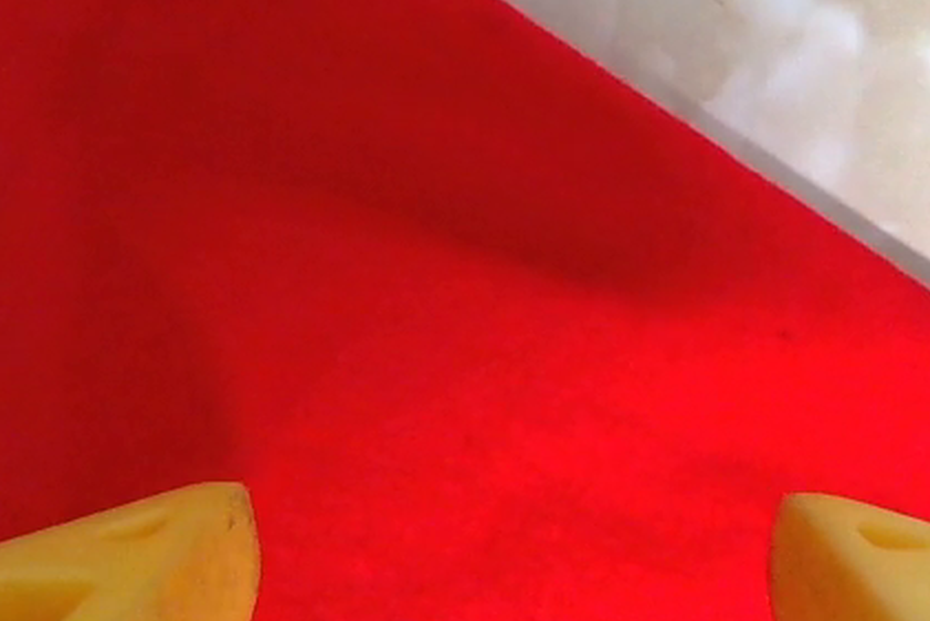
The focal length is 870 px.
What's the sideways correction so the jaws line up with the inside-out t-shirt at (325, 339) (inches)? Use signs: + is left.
0.9
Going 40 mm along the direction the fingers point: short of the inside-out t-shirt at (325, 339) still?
No.
